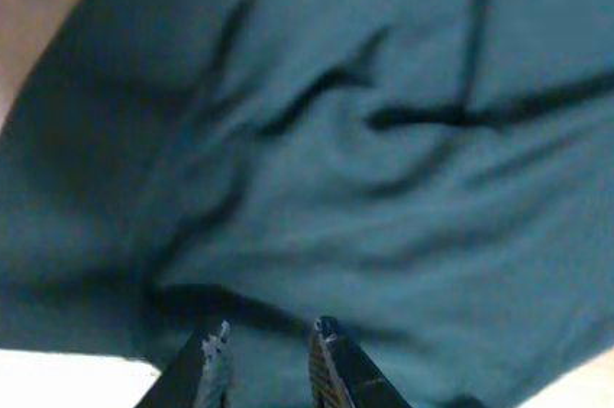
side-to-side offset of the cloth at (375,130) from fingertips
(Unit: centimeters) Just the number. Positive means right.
+6.1
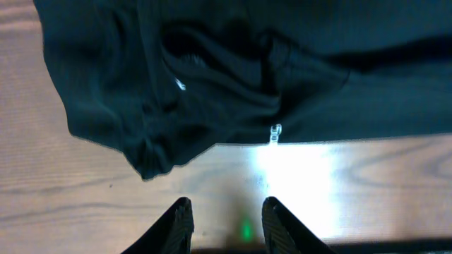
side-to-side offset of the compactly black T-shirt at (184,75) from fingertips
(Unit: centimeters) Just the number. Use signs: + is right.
-3.4
